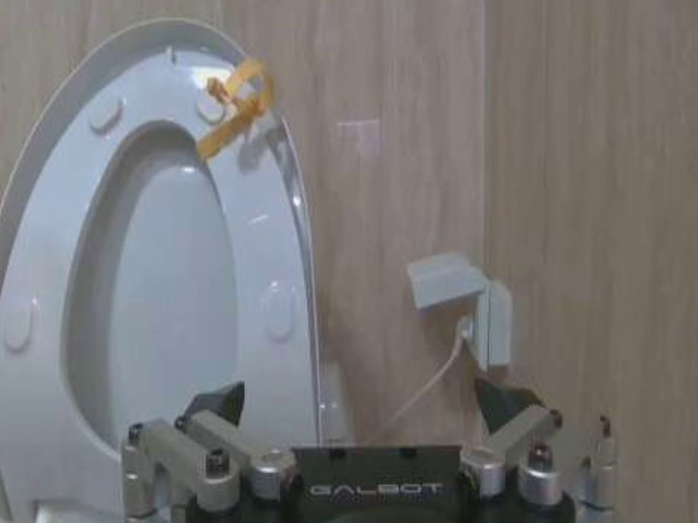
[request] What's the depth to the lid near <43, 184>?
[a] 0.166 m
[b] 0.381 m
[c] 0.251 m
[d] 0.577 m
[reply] d
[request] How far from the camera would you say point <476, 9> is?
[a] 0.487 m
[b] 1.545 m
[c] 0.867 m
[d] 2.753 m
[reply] c
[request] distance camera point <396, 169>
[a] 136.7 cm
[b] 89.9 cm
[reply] b
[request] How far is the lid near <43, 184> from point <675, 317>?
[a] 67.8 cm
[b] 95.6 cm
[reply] a
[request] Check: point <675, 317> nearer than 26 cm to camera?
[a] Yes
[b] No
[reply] b
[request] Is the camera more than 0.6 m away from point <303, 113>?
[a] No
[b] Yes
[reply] b
